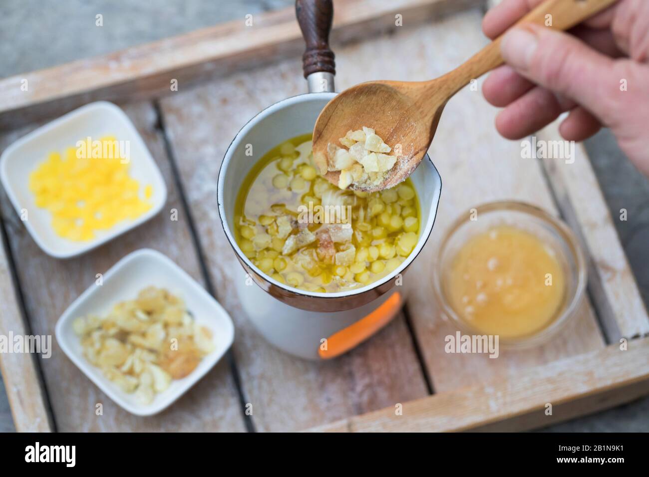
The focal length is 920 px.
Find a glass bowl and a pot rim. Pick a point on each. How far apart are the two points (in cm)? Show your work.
Glass bowl: pixel (530, 226), depth: about 55.1 cm
Pot rim: pixel (267, 277), depth: about 41.0 cm
Gap in the image plane: about 15.1 cm
Depth gap = 55.1 - 41.0 = 14.1 cm
Distance = sqrt(gap in the image plane^2 + depth gap^2) = sqrt(15.1^2 + 14.1^2) = 20.7 cm
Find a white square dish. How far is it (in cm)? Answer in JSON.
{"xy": [128, 289], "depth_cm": 55.1}
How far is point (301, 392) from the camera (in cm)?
54.2
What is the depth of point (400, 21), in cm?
56.9
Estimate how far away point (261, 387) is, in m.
0.542
